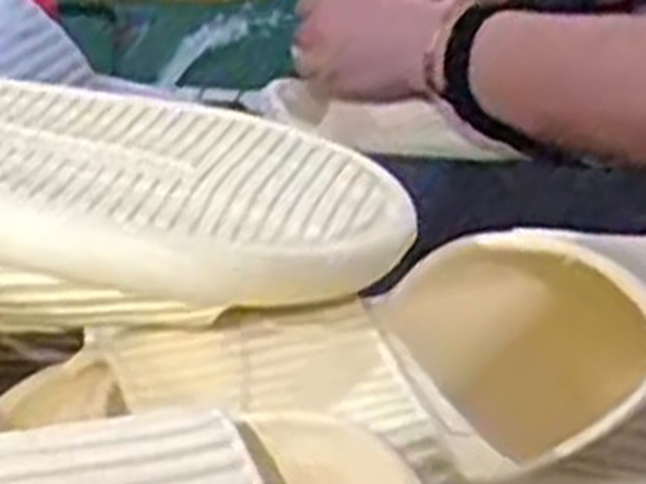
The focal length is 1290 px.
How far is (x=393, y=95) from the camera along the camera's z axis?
905mm

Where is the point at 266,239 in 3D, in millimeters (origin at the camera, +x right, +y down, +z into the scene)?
(-16, -1, 359)

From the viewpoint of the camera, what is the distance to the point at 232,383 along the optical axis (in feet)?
1.164

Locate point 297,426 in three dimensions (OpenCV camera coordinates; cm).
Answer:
(-0.6, 4.6, 31.8)

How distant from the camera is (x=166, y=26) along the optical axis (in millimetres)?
1179

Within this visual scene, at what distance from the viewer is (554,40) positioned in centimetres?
78.7

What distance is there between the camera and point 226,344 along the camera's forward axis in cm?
36.4

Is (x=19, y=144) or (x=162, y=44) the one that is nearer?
(x=19, y=144)

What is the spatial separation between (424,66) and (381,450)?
56.3cm

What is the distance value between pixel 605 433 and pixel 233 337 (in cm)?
10.5

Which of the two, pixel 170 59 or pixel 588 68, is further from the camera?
pixel 170 59

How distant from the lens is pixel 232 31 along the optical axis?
46.15 inches

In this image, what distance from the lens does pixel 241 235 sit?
1.165 ft

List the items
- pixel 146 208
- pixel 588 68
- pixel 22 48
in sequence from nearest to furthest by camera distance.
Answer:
pixel 146 208 < pixel 22 48 < pixel 588 68

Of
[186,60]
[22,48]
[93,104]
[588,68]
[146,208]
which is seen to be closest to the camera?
[146,208]

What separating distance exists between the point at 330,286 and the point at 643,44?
0.417 m

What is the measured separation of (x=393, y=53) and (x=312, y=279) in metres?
0.534

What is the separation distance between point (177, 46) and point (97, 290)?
2.721ft

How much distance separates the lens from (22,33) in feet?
1.722

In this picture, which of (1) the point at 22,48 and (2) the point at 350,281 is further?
(1) the point at 22,48

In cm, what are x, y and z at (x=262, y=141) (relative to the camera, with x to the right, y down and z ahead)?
(-1.9, -3.3, 41.6)

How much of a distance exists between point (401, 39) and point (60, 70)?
1.225 feet

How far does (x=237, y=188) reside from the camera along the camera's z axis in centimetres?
37.8
